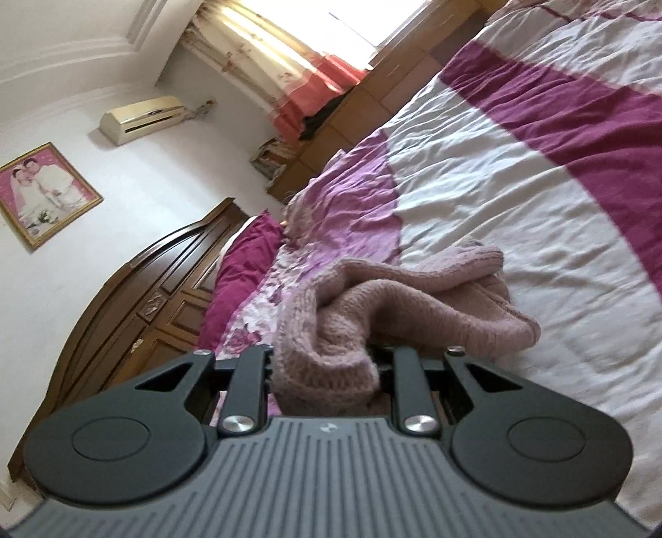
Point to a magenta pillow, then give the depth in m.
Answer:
(244, 265), 1.254 m

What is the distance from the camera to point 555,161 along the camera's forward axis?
29.6 cm

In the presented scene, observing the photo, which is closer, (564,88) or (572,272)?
(572,272)

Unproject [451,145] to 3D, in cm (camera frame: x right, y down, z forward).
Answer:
(25.6, -23.6, 59.0)

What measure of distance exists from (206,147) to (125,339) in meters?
1.917

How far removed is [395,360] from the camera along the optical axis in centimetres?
8.8

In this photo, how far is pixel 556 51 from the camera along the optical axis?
40.1 cm

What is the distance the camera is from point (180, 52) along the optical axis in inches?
94.35

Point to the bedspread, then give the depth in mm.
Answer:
[517, 186], 333 mm

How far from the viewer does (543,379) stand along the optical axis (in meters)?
0.177

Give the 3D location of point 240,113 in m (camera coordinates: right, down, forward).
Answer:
(-0.866, -1.374, 2.654)

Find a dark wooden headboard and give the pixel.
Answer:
(137, 298)

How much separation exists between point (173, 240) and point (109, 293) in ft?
1.788

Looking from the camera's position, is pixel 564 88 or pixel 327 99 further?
pixel 327 99

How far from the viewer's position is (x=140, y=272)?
53.35 inches

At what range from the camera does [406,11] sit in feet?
6.697

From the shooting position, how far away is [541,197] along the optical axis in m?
0.295

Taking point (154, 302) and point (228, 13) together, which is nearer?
point (154, 302)

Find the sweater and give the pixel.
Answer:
(331,364)

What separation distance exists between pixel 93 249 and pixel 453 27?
8.791ft

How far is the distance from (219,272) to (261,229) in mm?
292
